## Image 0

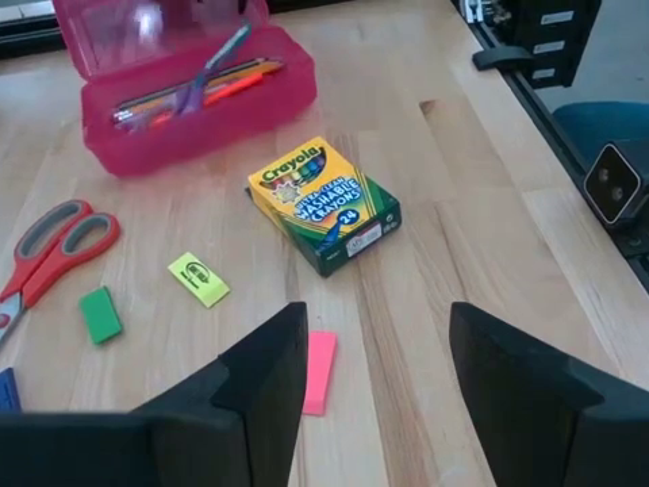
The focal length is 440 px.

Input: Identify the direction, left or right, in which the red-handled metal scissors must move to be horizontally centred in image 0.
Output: right
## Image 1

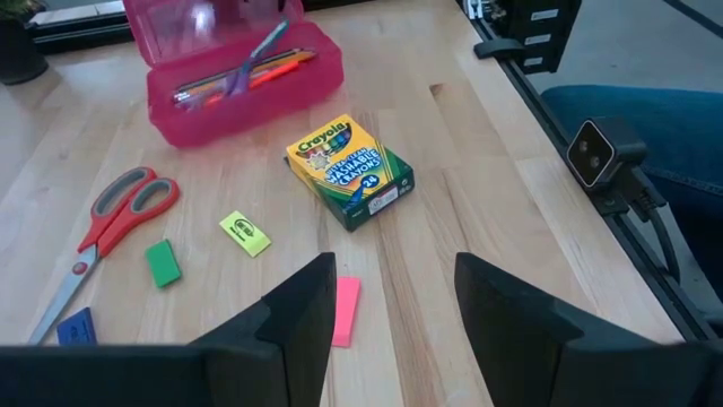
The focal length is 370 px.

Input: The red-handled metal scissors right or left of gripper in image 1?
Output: left
